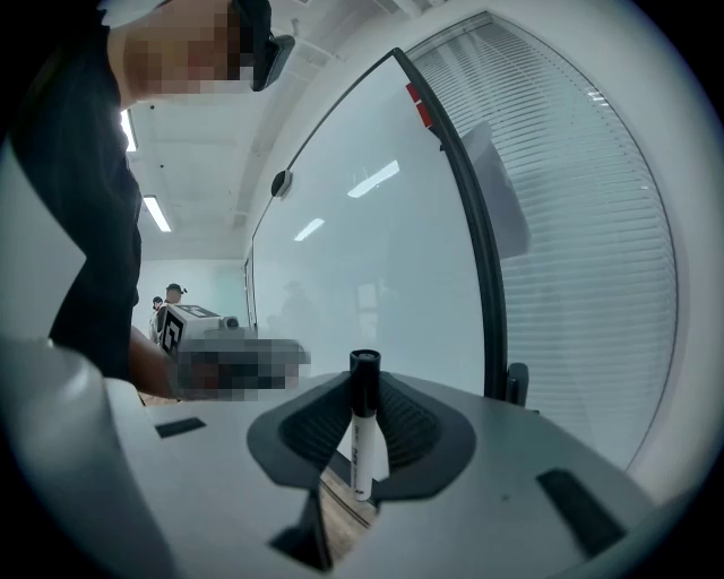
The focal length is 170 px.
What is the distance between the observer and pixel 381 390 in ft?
0.319

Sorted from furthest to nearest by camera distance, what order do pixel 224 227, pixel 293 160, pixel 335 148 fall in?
1. pixel 224 227
2. pixel 293 160
3. pixel 335 148

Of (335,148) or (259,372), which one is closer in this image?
(259,372)

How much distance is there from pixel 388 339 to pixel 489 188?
0.717 feet

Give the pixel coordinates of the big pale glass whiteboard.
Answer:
(362, 225)

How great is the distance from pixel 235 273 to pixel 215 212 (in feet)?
5.208

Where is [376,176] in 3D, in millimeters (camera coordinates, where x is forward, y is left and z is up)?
(238, -19, 174)

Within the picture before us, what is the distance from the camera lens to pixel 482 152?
0.131 metres

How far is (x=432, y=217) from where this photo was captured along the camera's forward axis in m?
0.181

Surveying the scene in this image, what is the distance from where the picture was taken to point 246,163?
83.92 inches

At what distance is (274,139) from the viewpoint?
1881mm

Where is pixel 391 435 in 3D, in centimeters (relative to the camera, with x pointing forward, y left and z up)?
(8.0, -1.6, -8.5)

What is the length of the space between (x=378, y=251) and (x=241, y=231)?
17.225 feet

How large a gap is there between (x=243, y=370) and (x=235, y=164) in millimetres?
3536

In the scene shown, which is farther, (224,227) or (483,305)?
(224,227)

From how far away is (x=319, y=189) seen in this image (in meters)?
0.361

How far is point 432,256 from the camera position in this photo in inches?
7.24

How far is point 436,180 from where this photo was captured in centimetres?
17.3
